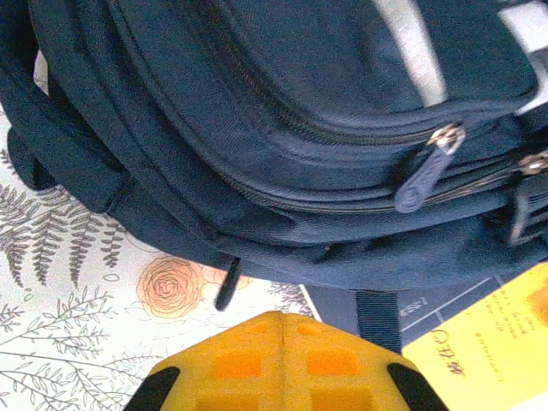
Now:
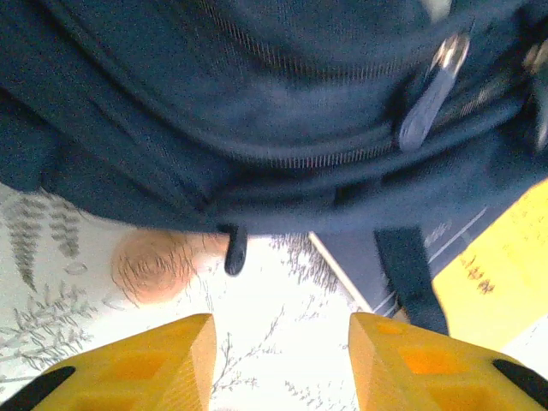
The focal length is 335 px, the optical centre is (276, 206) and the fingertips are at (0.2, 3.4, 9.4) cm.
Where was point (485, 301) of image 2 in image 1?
[453, 381]
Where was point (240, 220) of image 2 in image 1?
[241, 256]
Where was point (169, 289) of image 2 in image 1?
[178, 310]
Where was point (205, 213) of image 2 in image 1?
[214, 244]
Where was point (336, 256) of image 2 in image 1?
[320, 309]
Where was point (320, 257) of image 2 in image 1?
[309, 310]
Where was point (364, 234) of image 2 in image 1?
[347, 293]
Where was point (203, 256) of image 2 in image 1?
[212, 289]
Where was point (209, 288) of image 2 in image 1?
[211, 317]
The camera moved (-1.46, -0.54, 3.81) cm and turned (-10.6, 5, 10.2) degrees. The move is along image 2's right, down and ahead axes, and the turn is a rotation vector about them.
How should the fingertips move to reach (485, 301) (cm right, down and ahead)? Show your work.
In image 1: (453, 381)
Lens distortion: small
Without the rotation = (453, 381) rotated by (10.6, -5, -10.2) degrees = (427, 276)
Disparity in x = 427 - 485 = -58 px
Pixels from centre = 427 - 276 = 151 px
Depth = (focal length · move right - pixels from centre · move ahead) / disparity = (335 · (-1.46) - 151 · 3.81) / (-58) = (-489.1 - 575.31) / (-58) = -1064.41 / (-58) = 18.4 cm
Right of the camera = (x - centre x) · depth / focal length = (485 - 276) · 18.4 / 335 = 11.5 cm
Down from the camera = (y - centre y) · depth / focal length = (301 - 206) · 18.4 / 335 = 5.2 cm
From the fingertips = (right, down, depth) - fingertips = (11.5, 5.2, 18.4) - (0.2, 3.4, 9.4) = (11.3, 1.8, 9.0) cm
Between the fingers? no
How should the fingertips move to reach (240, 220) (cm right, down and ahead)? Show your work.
In image 1: (241, 256)
Lens distortion: small
Without the rotation = (241, 256) rotated by (10.6, -5, -10.2) degrees = (216, 202)
Disparity in x = 216 - 240 = -24 px
Pixels from centre = 216 - 276 = -60 px
Depth = (focal length · move right - pixels from centre · move ahead) / disparity = (335 · (-1.46) - (-60) · 3.81) / (-24) = (-489.1 - (-228.6)) / (-24) = -260.5 / (-24) = 10.9 cm
Right of the camera = (x - centre x) · depth / focal length = (240 - 276) · 10.9 / 335 = -1.2 cm
Down from the camera = (y - centre y) · depth / focal length = (220 - 206) · 10.9 / 335 = 0.5 cm
From the fingertips = (right, down, depth) - fingertips = (-1.2, 0.5, 10.9) - (0.2, 3.4, 9.4) = (-1.4, -2.9, 1.5) cm
Between the fingers? no
